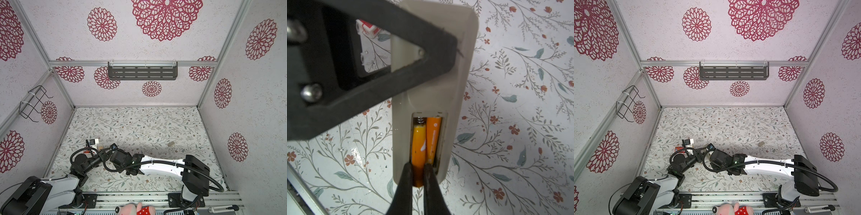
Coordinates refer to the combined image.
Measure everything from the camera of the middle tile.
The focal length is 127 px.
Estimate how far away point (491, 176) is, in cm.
19.5
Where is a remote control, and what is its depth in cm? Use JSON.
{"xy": [454, 87], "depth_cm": 7.4}
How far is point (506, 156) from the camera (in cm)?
20.2
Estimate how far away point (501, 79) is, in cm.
23.0
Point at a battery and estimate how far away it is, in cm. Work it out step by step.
Location: (418, 145)
Edge pixels: (417, 187), (419, 118)
Apparent span = √((419 − 417)² + (187 − 118)²) = 69 px
True span ≈ 5.1 cm
Distance from the camera = focal length × true span ÷ apparent span = 127 × 5.1 ÷ 69 = 9.4 cm
